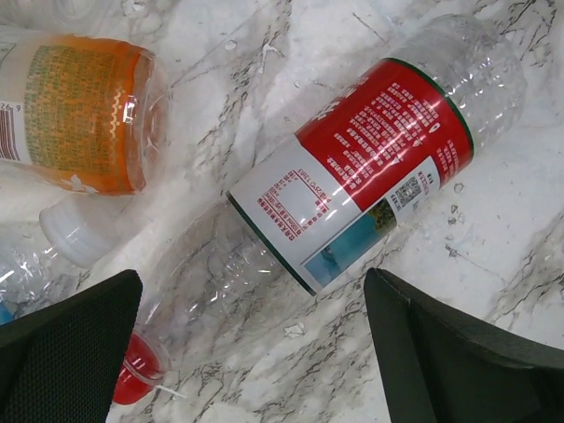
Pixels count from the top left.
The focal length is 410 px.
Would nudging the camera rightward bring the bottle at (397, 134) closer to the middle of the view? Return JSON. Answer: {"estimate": "yes"}
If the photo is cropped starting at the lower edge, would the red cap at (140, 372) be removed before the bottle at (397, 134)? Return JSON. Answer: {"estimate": "yes"}
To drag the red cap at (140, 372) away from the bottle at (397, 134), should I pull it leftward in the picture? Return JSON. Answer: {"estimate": "yes"}
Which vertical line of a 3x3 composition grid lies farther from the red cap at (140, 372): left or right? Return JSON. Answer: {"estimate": "right"}
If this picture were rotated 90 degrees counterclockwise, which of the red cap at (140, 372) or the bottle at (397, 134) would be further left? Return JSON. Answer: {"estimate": "the bottle"}
